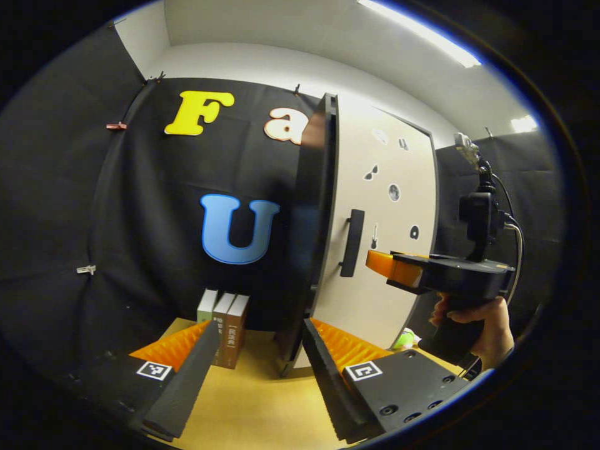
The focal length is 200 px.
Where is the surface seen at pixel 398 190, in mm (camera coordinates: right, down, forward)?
(267, -101, 484)

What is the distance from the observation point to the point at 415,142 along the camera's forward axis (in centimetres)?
51.6

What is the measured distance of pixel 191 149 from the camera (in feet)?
2.38

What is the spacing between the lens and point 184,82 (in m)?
0.69

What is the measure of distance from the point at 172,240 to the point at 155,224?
0.11 metres

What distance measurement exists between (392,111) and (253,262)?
164.7 cm

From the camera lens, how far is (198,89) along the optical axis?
72.5 cm

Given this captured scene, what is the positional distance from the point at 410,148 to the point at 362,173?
239 millimetres

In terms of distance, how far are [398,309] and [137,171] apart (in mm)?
1131

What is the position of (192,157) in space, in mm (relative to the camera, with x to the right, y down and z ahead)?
(-453, -343, 729)

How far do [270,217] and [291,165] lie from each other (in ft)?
0.98

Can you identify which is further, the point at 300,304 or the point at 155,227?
the point at 155,227

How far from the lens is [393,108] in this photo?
127.6cm

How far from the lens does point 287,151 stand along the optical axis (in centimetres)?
91.2

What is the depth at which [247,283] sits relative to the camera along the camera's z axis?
839 mm

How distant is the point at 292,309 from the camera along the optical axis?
0.51m

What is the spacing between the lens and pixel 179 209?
714 millimetres

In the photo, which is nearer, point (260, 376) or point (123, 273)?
point (260, 376)

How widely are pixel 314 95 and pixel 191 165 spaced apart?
912 mm

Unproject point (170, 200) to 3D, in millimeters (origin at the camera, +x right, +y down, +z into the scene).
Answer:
(-530, -122, 699)

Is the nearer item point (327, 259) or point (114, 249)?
point (327, 259)

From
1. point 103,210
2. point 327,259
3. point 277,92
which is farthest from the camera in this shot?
point 277,92

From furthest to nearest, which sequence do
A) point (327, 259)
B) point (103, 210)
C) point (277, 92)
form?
point (277, 92) → point (103, 210) → point (327, 259)
